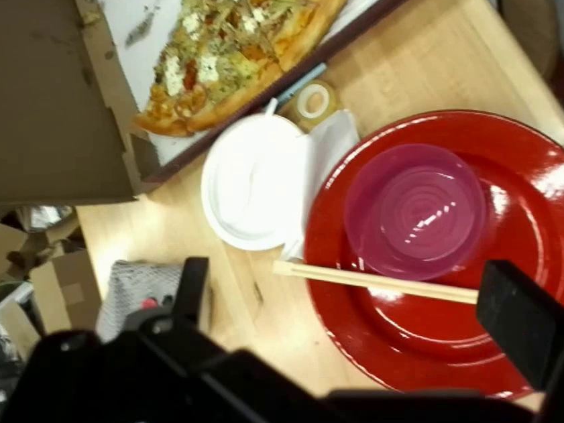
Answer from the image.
(1) Which of the two, the tape roll at [314, 102] or the grey cloth at [137, 292], is further from the camera?
Solution: The grey cloth is further away.
(2) Distance of the red plate at [428, 356] from the lens?
Solution: 0.446 m.
(3) From the camera, how far is the translucent pink bowl at [415, 212]?
Solution: That's 0.470 m.
(4) Is the distance from the camera to the point at [472, 379] smaller than the distance from the camera to the point at [225, 40]? Reply YES or NO.
Solution: YES.
